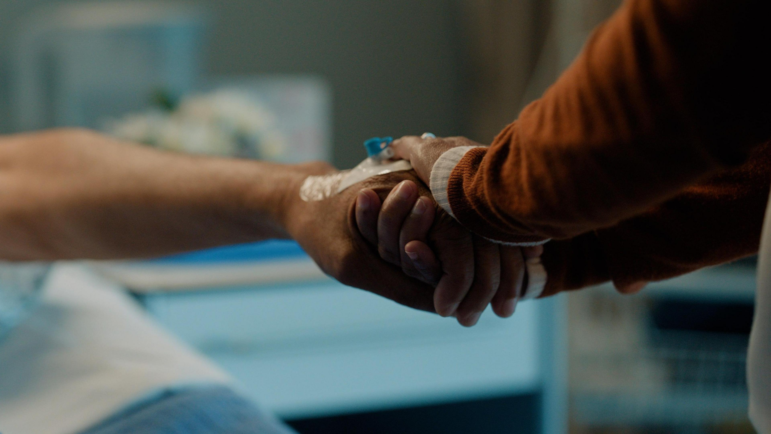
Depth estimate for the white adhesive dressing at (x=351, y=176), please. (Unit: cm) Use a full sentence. Looking through the camera, the white adhesive dressing at (x=351, y=176) is about 72.5 centimeters away.
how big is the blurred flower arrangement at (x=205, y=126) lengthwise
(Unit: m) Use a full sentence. In real life, the blurred flower arrangement at (x=205, y=126) is about 0.242 meters long.
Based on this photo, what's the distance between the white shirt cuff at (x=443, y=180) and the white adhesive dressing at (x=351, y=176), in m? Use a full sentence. Taking depth into account, the white shirt cuff at (x=443, y=180) and the white adhesive dressing at (x=351, y=176) are 0.090 meters apart.
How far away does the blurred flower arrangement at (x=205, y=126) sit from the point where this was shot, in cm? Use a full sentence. The blurred flower arrangement at (x=205, y=126) is at a depth of 132.7 centimeters.
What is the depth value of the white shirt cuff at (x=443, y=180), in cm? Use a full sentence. The distance from the camera to the white shirt cuff at (x=443, y=180) is 66.3 centimeters.
